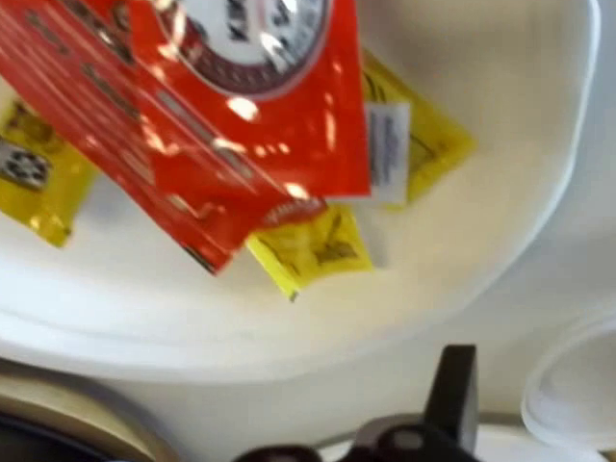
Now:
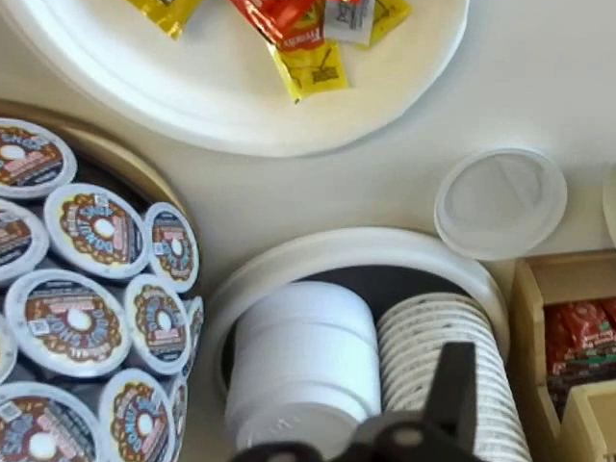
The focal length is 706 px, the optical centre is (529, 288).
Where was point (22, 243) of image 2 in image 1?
out of view
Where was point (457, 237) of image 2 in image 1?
[558, 423]
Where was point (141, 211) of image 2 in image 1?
out of view
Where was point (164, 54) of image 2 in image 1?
[56, 255]
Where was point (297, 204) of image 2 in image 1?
[316, 404]
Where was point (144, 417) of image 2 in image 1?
out of view
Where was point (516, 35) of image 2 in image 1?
out of view
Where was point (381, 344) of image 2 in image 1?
out of view
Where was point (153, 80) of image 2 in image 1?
[45, 297]
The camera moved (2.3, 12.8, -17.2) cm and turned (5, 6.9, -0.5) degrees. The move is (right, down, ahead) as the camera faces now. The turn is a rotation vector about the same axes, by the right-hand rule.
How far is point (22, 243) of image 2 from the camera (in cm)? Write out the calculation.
Same point in image 1: out of view, so can't triangulate
Depth ≈ 30.2 cm
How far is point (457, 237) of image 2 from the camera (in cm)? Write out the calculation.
Same point in image 1: (558, 423)
Lens distortion: small
Without the rotation = (558, 423) rotated by (-5, -6.9, 0.5) degrees = (471, 488)
Parallax in y = 488 - 237 = 251 px
Pixels from centre = 488 - 288 = 200 px
Depth = (focal length × move down - pixels from centre × move ahead) / parallax = (706 × 12.8 - 200 × (-17.2)) / 251 = (9036.8 - (-3440)) / 251 = 12476.8 / 251 = 49.7 cm
